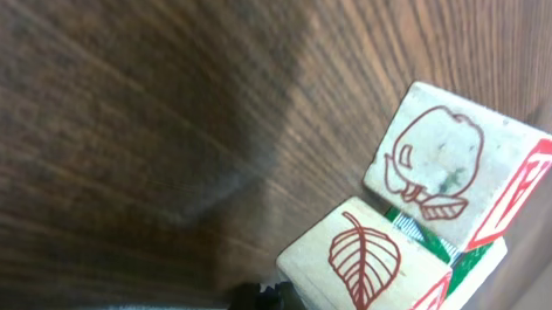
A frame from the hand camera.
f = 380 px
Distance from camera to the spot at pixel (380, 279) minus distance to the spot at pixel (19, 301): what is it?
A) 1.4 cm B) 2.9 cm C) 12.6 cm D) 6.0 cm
B)
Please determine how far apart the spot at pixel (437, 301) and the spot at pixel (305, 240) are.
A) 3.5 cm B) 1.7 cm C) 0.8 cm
A)
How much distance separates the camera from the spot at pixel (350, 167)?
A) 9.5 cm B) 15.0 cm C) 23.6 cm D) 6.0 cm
A)
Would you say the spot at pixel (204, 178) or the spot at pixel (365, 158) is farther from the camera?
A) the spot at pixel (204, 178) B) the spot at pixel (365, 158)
B)
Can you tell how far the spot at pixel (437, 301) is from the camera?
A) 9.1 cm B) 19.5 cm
A)
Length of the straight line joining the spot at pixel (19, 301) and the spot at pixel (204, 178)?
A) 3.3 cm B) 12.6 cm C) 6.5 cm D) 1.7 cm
A)
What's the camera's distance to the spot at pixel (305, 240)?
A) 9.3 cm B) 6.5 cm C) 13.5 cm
A)
